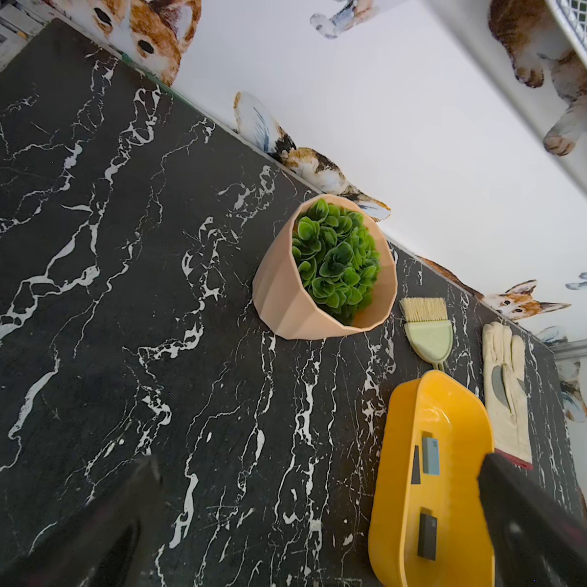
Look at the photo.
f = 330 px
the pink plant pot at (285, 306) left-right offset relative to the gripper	left 0.04 metres
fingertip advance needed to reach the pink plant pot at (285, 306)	0.21 metres
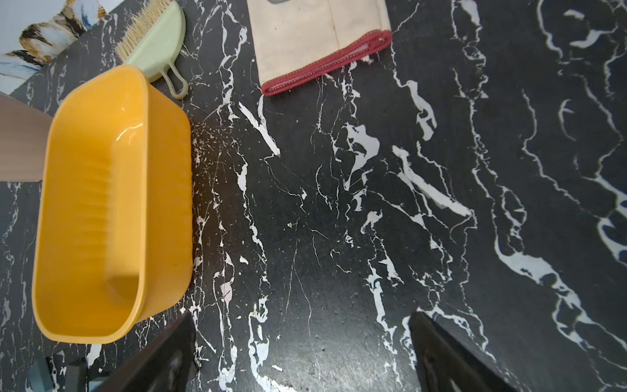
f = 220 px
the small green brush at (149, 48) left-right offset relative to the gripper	left 0.22 metres
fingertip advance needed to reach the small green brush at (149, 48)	0.30 metres
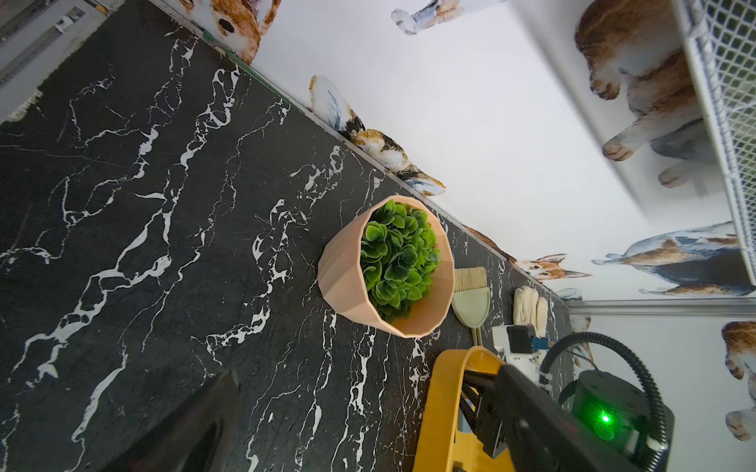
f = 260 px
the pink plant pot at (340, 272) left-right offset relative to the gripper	left 0.03 metres
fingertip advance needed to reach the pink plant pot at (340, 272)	0.15 metres
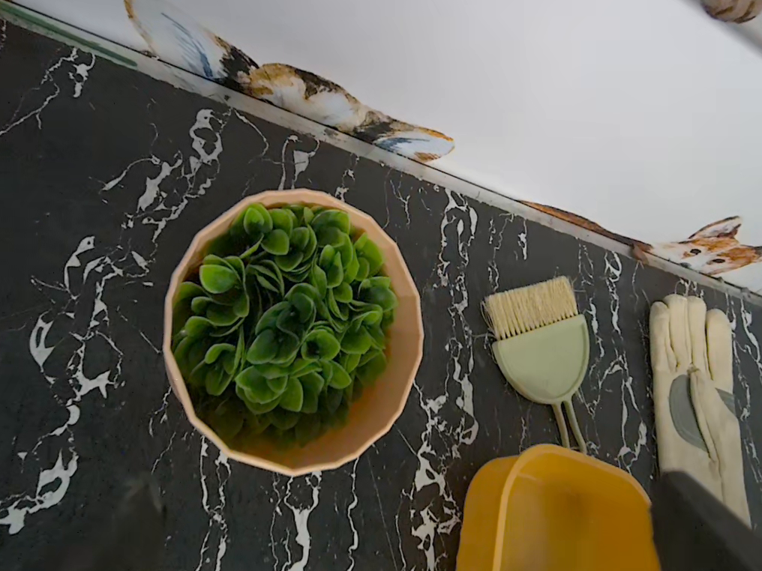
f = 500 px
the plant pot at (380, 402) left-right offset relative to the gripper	left 0.02 metres
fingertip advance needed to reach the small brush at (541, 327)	0.32 metres
